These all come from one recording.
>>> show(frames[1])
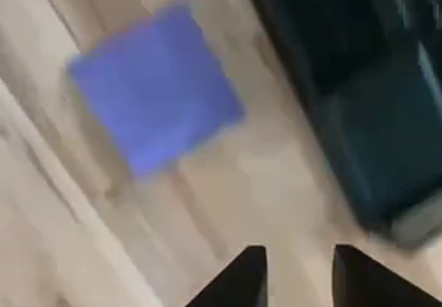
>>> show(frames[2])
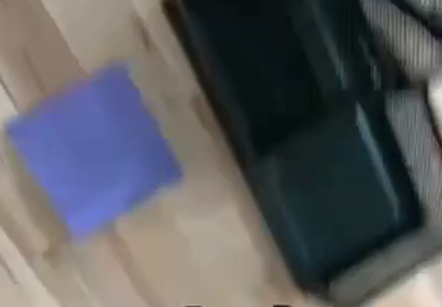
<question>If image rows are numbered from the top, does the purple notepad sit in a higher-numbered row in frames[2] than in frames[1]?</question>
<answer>yes</answer>
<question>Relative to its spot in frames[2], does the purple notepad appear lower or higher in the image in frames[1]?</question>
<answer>higher</answer>
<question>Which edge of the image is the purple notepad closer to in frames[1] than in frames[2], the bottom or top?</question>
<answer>top</answer>
